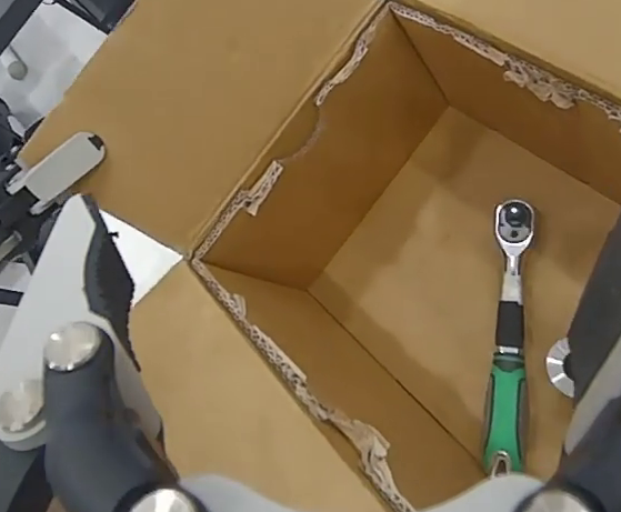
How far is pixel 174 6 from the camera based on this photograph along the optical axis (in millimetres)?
323

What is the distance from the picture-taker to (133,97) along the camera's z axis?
0.34 metres

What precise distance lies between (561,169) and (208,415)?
0.30 m

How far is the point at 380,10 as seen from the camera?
1.146 feet

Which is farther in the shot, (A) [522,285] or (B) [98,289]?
(A) [522,285]

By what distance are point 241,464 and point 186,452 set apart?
0.117ft

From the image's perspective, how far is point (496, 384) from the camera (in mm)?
396

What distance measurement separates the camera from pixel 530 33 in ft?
0.92

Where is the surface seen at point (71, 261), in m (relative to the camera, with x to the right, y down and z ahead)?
(-0.043, 0.001, 0.108)

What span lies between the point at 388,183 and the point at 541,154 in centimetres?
13.9

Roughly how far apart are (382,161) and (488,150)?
0.09m

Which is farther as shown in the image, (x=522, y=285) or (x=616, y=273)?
(x=522, y=285)

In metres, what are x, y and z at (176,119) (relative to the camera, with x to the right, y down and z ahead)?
(-0.087, -0.085, 0.352)

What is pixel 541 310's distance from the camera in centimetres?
40.2

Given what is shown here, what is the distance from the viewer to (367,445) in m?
0.33

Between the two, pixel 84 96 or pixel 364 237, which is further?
pixel 364 237

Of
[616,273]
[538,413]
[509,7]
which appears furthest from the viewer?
[538,413]

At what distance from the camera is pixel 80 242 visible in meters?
0.11

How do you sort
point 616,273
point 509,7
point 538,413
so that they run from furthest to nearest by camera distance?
point 538,413 → point 509,7 → point 616,273

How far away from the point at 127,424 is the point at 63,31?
1.78m

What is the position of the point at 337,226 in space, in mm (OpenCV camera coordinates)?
(22, -23, 472)

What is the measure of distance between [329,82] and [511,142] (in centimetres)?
17.0

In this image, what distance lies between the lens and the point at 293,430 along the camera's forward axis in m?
0.32
